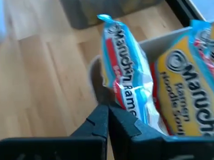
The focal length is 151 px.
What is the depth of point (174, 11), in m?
0.269
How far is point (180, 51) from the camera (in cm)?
13.4
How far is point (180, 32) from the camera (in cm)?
16.4
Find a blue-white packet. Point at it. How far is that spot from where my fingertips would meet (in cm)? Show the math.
Where the fingertips would meet: at (110, 106), depth ≈ 10.9 cm
Blue-white packet: at (123, 80), depth ≈ 10.1 cm
Forward = object depth − fingertip depth = 10.1 − 10.9 = -0.8 cm
Right of the fingertips ≈ 0.8 cm
Down from the fingertips ≈ -1.8 cm
Distance = √(forward² + right² + down²) = √((-0.8)² + 0.8² + (-1.8)²) = 2.1 cm
